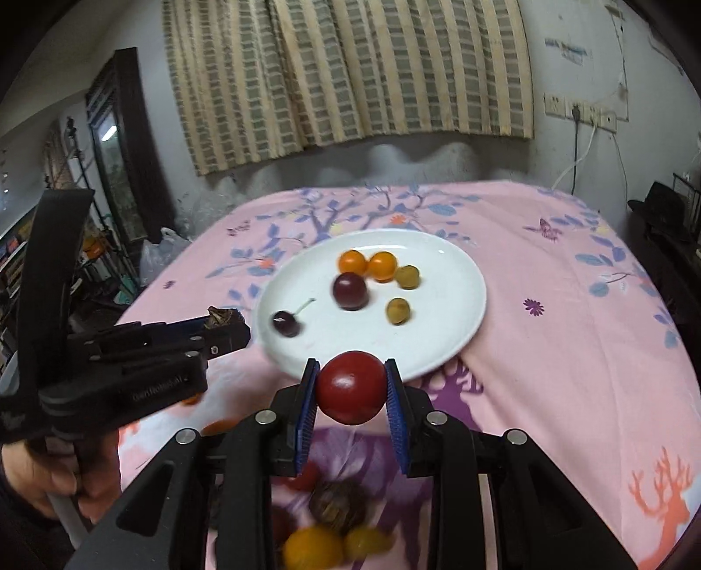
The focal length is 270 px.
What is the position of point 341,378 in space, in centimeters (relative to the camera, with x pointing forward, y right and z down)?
(10.6, -0.4, 3.2)

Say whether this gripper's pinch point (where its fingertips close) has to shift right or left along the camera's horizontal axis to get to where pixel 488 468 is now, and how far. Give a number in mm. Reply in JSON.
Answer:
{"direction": "right", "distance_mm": 40}

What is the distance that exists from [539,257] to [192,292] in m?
0.550

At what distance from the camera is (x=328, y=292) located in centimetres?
33.9

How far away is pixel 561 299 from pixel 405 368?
211 millimetres

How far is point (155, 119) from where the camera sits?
3.161 ft

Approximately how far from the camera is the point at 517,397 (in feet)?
0.573

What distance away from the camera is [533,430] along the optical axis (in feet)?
0.489

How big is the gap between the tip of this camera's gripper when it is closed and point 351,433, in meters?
0.093

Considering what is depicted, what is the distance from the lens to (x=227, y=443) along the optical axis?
0.067 meters

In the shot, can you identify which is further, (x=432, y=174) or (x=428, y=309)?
(x=432, y=174)

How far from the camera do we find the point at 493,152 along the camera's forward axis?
774mm

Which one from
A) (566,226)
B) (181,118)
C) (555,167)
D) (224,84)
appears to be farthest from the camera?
(181,118)

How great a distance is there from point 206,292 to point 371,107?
0.817 m

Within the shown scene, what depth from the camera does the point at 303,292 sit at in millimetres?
346

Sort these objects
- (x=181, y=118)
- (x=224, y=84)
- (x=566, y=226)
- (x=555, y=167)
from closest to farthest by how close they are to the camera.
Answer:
1. (x=566, y=226)
2. (x=555, y=167)
3. (x=224, y=84)
4. (x=181, y=118)

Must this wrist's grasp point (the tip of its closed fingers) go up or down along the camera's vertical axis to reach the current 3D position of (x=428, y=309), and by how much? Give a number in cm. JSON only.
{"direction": "up", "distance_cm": 2.5}

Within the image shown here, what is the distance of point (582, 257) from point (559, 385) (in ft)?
0.759

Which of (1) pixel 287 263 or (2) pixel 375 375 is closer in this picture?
(2) pixel 375 375

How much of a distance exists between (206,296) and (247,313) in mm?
107

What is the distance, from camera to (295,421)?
77 millimetres

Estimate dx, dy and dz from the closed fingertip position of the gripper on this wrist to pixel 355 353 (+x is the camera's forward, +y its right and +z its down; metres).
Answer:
(-0.014, 0.000, -0.013)

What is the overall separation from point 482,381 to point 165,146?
173.9 centimetres

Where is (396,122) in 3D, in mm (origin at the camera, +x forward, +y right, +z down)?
(732, 143, -570)

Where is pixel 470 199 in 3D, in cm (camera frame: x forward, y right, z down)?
(46.4, 23.1, -19.3)

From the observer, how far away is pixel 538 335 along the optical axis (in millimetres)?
227

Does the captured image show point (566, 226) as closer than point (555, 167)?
Yes
